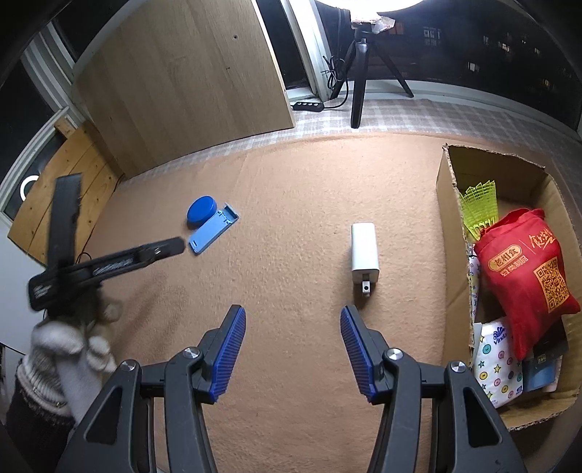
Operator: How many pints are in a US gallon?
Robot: Eight pints
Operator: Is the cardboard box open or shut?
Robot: The cardboard box is open.
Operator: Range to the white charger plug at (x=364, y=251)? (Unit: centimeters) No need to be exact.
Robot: About 18 centimeters from the camera.
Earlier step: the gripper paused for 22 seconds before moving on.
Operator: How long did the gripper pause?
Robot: It paused for 22 seconds.
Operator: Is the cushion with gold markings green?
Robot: No, the cushion with gold markings is red.
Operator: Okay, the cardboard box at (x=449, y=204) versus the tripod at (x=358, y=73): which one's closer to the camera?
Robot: That would be the cardboard box.
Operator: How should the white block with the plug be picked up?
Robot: Grip it gently by the sides of its white body, keeping clear of the prongs.
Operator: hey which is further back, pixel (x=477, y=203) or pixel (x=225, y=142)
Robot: I think pixel (x=225, y=142).
